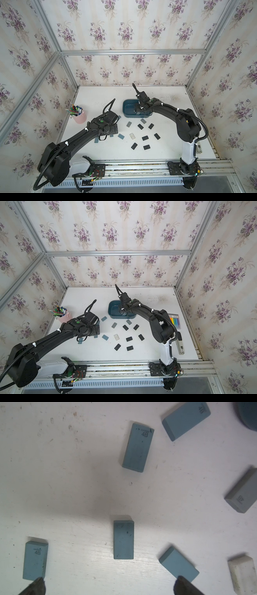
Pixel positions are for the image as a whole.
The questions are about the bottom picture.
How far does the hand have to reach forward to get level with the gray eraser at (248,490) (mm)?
80 millimeters.

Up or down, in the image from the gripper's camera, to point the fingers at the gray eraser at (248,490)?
Up.

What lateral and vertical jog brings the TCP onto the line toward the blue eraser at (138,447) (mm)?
Right: 30 millimeters and up: 80 millimeters.

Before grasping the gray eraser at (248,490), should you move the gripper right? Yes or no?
Yes.

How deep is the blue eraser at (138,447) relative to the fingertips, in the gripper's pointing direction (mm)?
95 millimeters.

